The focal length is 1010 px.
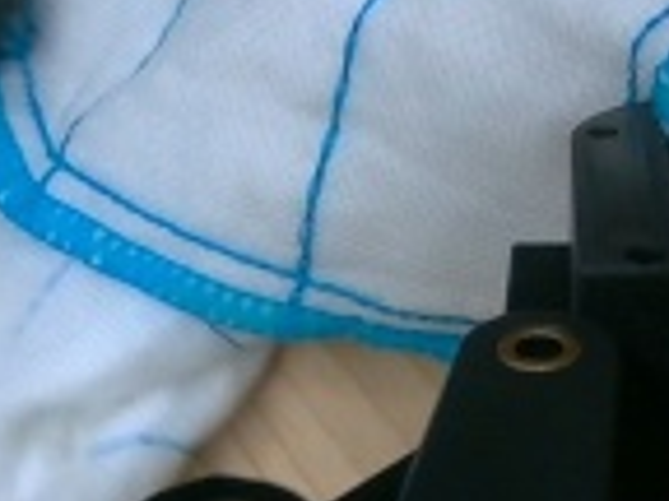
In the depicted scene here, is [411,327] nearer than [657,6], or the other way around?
[657,6]

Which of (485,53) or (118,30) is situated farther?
(118,30)

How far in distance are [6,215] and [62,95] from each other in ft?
0.07

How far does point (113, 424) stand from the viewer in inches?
6.20

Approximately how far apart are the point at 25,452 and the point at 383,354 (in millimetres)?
52

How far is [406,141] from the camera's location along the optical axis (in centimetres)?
13.8

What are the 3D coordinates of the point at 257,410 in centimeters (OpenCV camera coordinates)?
(-1.1, 2.5, 16.7)

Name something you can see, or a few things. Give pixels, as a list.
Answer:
- cloth [346, 57]

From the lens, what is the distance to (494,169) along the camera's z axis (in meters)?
0.13

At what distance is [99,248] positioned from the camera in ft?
0.56

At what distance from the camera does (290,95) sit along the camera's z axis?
156mm

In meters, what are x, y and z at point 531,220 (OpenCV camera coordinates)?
(0.026, -0.004, 0.131)

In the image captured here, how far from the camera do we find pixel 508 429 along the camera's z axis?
0.07m

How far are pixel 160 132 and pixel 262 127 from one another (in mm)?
19

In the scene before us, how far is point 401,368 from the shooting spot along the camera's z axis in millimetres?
166

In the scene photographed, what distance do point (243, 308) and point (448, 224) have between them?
3.6cm

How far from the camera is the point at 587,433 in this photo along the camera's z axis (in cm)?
6.3

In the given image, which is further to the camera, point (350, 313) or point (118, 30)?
point (118, 30)
